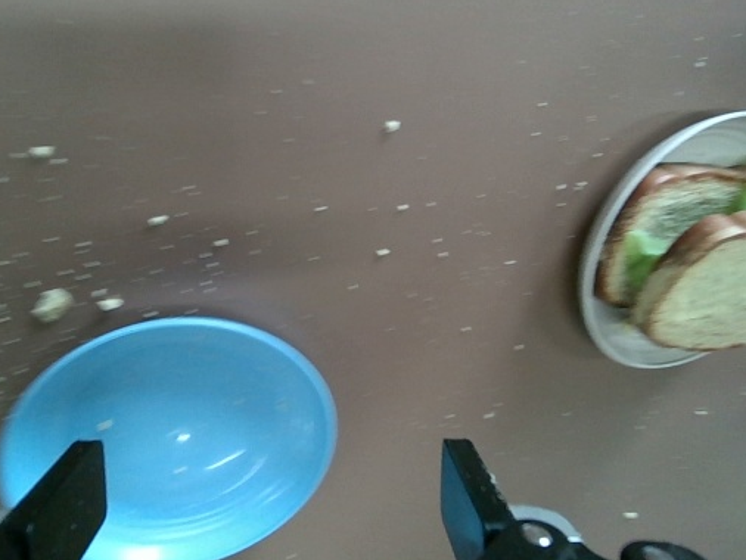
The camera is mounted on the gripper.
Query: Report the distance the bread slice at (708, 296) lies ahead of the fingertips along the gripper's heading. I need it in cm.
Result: 20.0 cm
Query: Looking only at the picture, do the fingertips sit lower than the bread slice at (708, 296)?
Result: yes
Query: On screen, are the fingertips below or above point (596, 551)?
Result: above
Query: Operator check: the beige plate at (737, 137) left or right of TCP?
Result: right
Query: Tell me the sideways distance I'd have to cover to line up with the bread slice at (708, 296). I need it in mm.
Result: right 264 mm
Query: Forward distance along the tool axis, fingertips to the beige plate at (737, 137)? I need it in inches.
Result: 9.1 in
